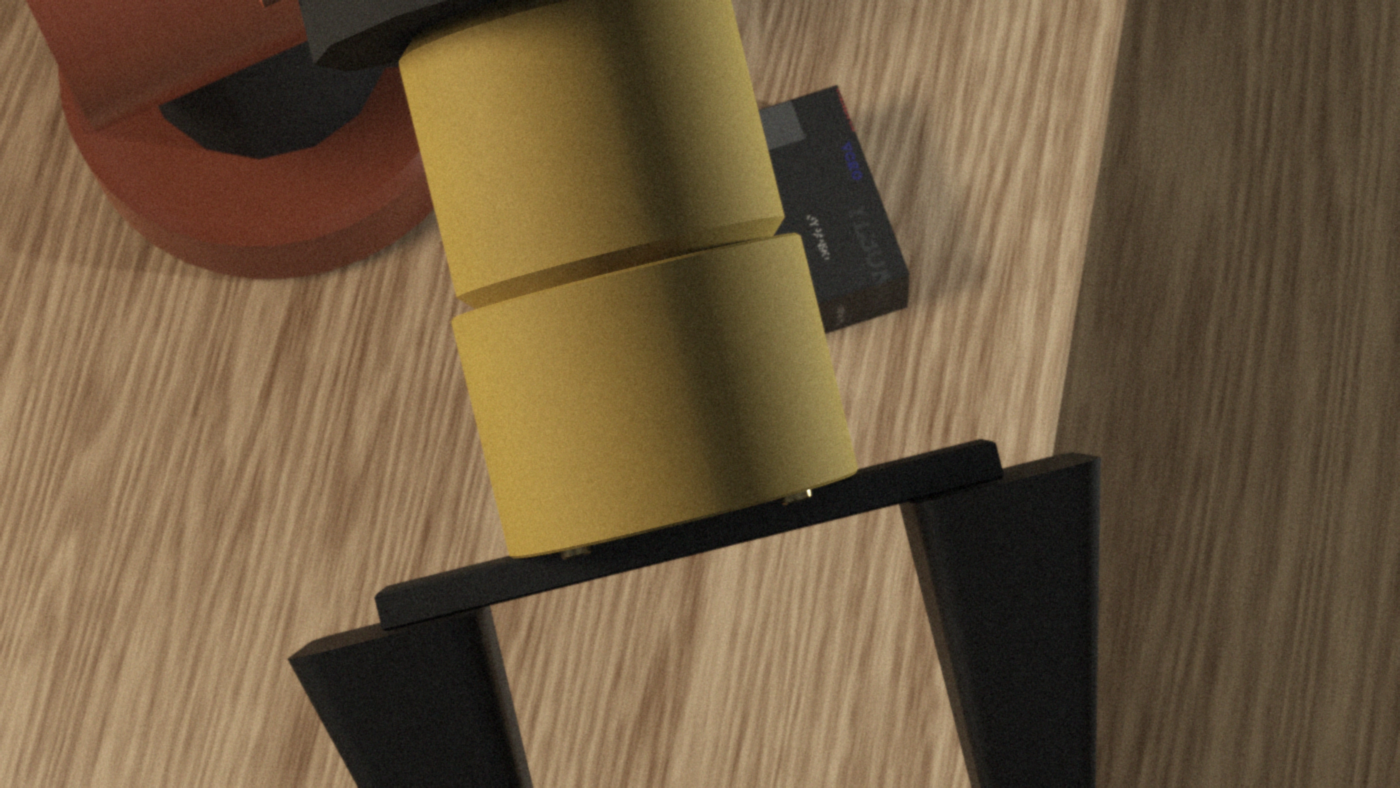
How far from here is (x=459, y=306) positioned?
0.92 metres

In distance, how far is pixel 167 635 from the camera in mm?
884

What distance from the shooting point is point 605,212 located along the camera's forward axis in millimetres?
428

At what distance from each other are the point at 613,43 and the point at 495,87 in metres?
0.02

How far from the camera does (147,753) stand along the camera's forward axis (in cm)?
87.2

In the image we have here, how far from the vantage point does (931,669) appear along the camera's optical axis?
86.9 cm

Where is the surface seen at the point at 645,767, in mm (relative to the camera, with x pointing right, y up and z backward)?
(-16, -110, -863)

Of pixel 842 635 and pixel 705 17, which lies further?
pixel 842 635

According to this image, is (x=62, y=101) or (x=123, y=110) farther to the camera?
(x=62, y=101)

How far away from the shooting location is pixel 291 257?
2.958 feet

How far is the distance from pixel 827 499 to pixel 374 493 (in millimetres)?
465

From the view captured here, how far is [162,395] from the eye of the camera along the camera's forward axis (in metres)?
0.91

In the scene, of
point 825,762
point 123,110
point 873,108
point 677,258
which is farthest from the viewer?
point 873,108

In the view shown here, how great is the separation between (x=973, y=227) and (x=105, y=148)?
0.27 meters

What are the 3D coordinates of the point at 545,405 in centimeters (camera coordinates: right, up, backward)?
(-2.3, -0.2, -43.2)

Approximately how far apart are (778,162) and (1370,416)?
0.92 meters

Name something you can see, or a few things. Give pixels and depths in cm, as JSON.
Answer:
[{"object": "box", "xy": [834, 209], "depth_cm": 88.8}]

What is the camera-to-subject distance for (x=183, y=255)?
0.91 metres
